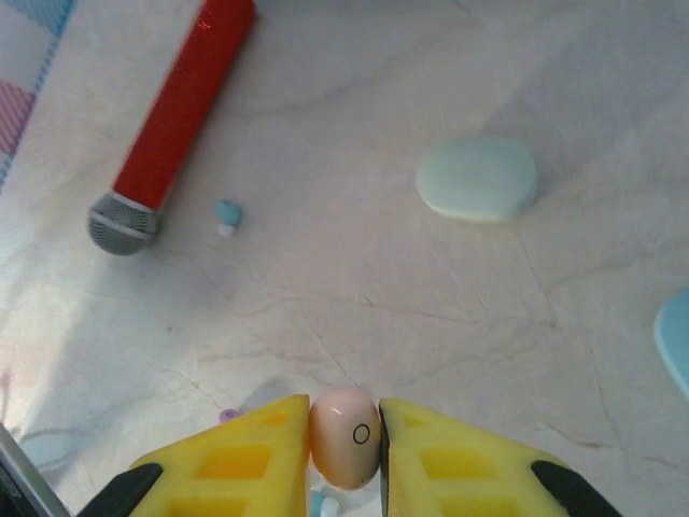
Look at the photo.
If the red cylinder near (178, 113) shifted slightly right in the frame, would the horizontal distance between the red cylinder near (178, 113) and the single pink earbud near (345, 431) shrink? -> Yes
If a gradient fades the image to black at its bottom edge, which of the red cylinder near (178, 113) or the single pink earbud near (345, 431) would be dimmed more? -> The single pink earbud
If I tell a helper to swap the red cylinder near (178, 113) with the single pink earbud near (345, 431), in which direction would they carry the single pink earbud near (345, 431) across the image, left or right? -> Left
